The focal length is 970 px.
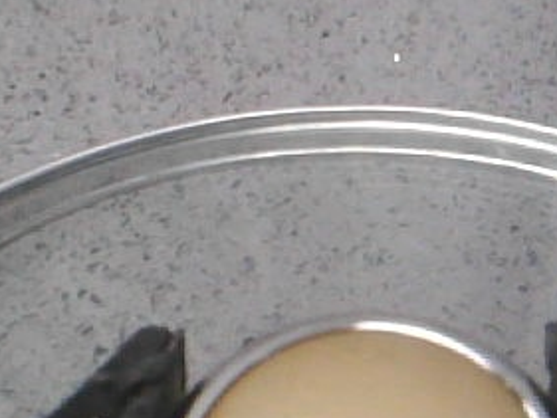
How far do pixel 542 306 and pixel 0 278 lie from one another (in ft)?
0.38

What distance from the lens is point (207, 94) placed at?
0.26 metres

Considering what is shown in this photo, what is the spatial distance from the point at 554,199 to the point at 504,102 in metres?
0.04

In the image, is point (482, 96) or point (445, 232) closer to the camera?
point (445, 232)

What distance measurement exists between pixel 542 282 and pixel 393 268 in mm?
32

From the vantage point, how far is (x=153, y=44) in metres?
0.28

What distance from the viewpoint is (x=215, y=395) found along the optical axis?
0.11 meters

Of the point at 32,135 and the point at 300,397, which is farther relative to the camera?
the point at 32,135

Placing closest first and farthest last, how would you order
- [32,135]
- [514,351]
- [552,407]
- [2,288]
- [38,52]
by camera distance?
[552,407], [514,351], [2,288], [32,135], [38,52]

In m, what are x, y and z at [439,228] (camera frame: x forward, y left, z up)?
(0.221, -0.037, -0.005)

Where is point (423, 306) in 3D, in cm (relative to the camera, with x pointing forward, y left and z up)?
(20.6, -3.1, -2.1)

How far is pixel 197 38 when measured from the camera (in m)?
0.28

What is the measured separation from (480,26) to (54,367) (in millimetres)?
153

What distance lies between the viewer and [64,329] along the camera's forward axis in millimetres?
207

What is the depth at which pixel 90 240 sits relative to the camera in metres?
0.22

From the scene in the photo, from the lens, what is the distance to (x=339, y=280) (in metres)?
0.21

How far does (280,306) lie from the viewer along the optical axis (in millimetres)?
208

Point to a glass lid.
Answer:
(326, 187)
